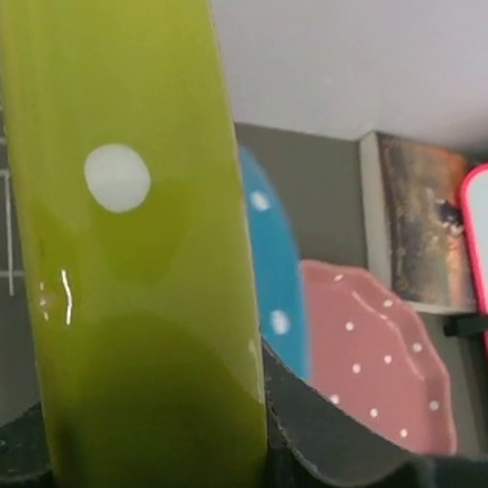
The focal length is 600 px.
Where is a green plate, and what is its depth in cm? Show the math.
Pixel: (122, 145)
Opposite edges: (23, 252), (245, 224)
Apparent span = √((245 − 23)² + (252 − 224)²) = 224 px
Actual span ≈ 2.8 cm
Depth = focal length × actual span ÷ apparent span = 600 × 2.8 ÷ 224 = 7.5 cm
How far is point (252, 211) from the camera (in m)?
0.198
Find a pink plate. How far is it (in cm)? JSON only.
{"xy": [378, 367], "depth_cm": 43.7}
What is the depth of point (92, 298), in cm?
6.9
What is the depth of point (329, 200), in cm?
47.7
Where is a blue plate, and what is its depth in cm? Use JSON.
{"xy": [278, 283], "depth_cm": 19.2}
